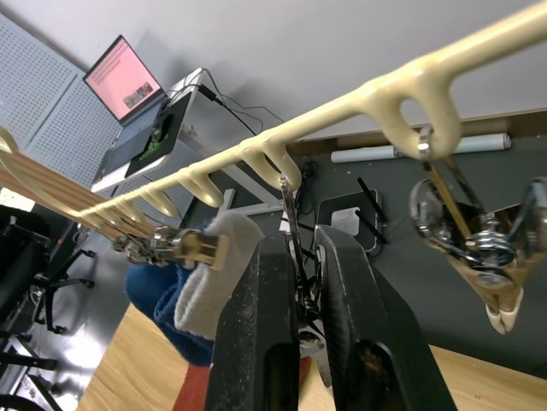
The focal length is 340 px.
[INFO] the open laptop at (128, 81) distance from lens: 126 cm.
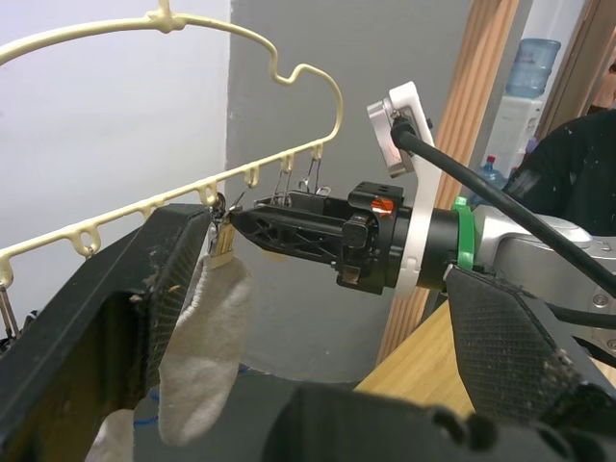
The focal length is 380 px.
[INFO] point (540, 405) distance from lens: 7 cm.
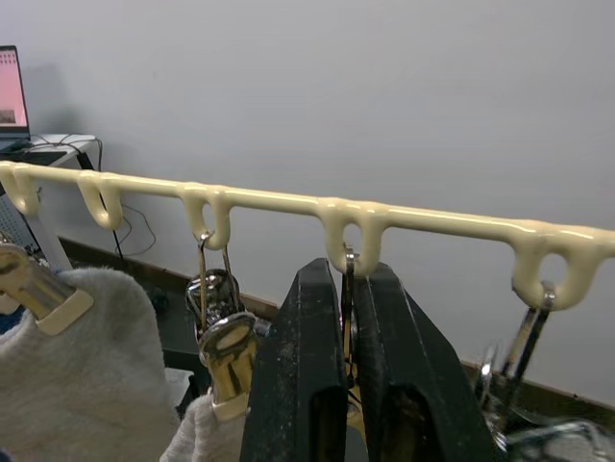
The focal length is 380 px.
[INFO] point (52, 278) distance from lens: 12 cm.
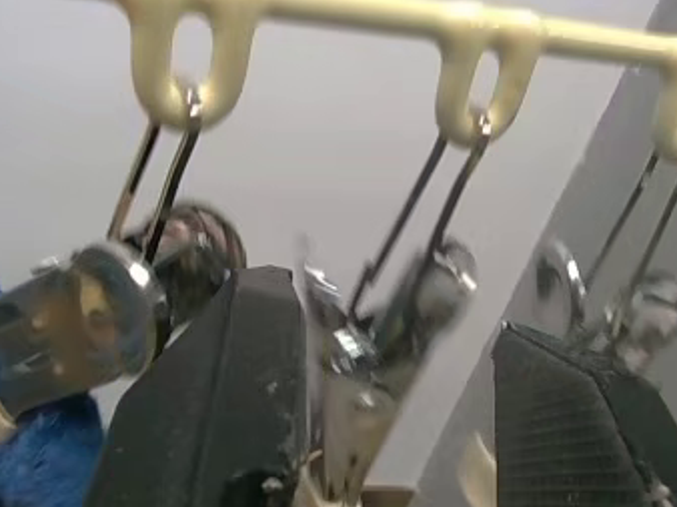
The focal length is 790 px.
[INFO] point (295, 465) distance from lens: 7 cm.
